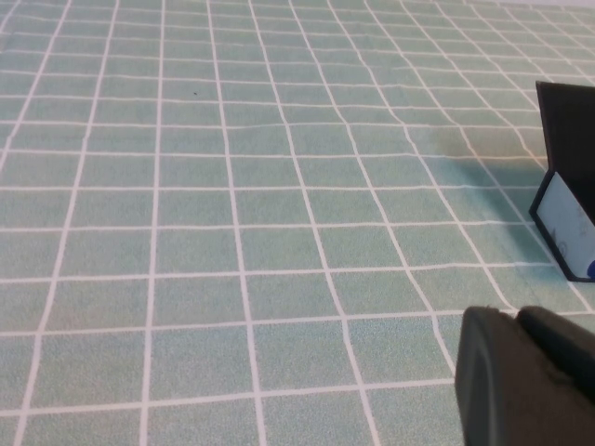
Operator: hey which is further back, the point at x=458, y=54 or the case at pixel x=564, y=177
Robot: The point at x=458, y=54
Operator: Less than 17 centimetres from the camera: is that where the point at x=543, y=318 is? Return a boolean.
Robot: True
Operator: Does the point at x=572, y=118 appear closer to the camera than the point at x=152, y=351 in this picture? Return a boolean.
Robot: False
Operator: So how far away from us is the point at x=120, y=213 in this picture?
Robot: Roughly 33 centimetres
